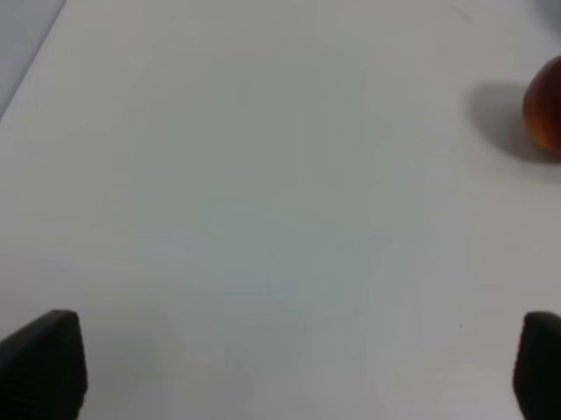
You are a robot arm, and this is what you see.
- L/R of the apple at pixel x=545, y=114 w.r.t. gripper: right
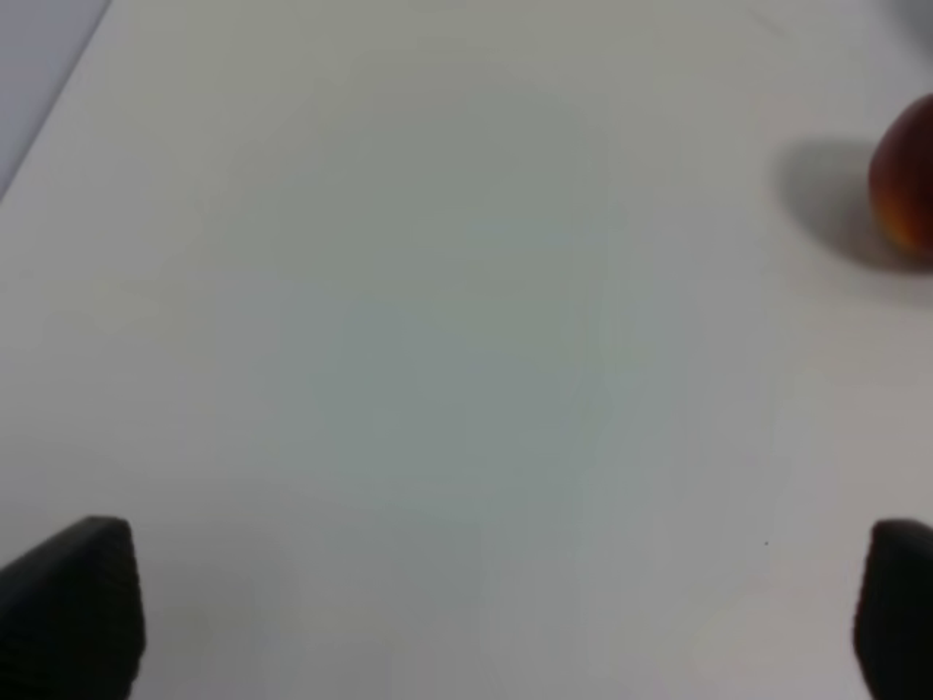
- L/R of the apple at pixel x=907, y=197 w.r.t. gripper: right
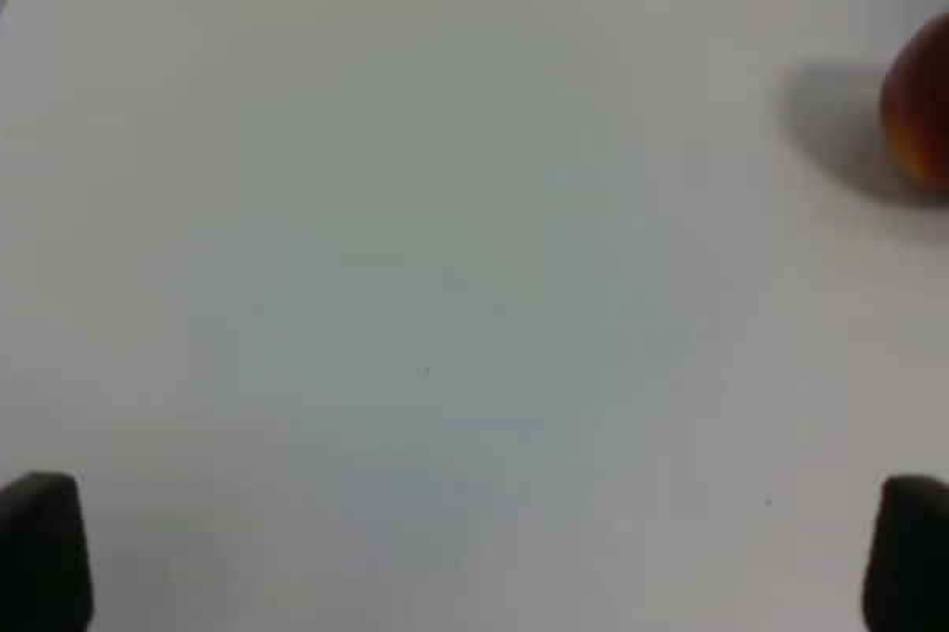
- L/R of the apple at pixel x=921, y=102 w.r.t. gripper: right
